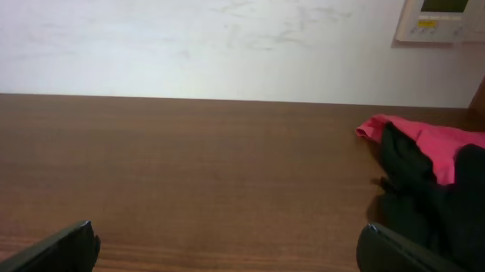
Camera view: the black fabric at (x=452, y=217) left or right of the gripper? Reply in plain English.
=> To line up with the black fabric at (x=452, y=217), the gripper must shift right.
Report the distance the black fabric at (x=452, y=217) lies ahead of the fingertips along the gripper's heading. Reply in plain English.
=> The along-axis distance from the fingertips to the black fabric at (x=452, y=217) works out to 6.4 in.
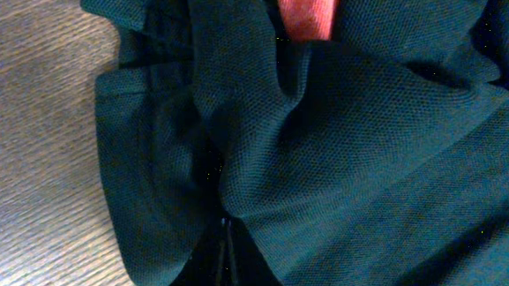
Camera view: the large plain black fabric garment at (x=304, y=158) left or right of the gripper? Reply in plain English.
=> To line up with the large plain black fabric garment, the gripper must shift right.
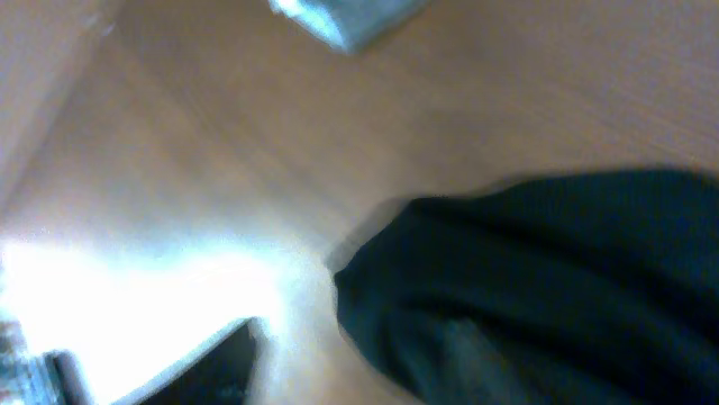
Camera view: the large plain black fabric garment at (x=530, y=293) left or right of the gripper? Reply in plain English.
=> To line up with the large plain black fabric garment at (x=530, y=293), the gripper must shift right.
